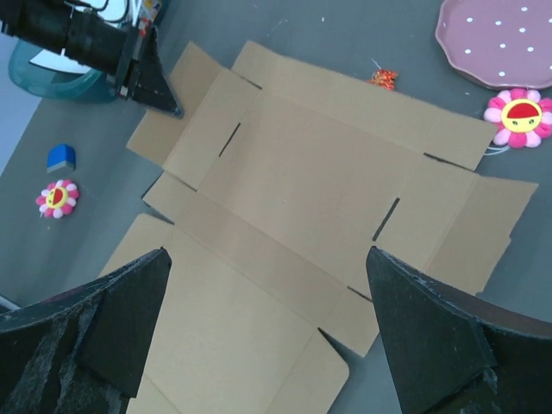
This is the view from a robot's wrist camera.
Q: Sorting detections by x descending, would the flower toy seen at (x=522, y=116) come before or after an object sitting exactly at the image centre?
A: Before
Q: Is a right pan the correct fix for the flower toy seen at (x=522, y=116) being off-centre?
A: Yes
